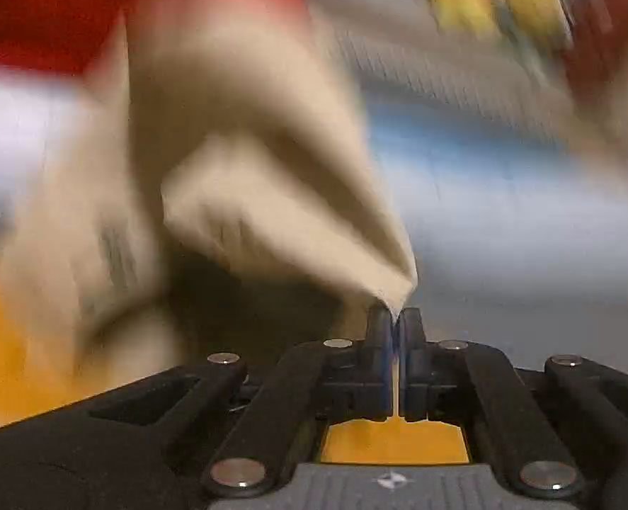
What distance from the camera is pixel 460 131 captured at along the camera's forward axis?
81.3 centimetres

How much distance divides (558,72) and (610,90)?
186 mm

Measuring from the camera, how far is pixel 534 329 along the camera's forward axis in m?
0.53

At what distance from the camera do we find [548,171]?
0.81m

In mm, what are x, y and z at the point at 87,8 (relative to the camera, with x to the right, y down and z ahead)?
(-249, -246, 478)

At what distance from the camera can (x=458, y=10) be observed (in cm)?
109.3

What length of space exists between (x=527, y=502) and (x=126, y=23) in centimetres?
56.3

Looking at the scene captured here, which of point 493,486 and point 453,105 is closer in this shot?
point 493,486

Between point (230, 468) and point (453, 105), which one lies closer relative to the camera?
point (230, 468)

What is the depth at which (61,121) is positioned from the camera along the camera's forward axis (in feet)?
1.51

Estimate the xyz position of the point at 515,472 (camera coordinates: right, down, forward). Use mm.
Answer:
(25, 29, 61)

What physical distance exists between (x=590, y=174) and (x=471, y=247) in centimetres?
41.4

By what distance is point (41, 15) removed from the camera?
47.3cm

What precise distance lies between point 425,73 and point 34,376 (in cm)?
91.9

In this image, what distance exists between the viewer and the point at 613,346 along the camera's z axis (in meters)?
0.56

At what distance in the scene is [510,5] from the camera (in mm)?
1160

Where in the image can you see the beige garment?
[242, 159]

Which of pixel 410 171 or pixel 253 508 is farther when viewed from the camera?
pixel 410 171
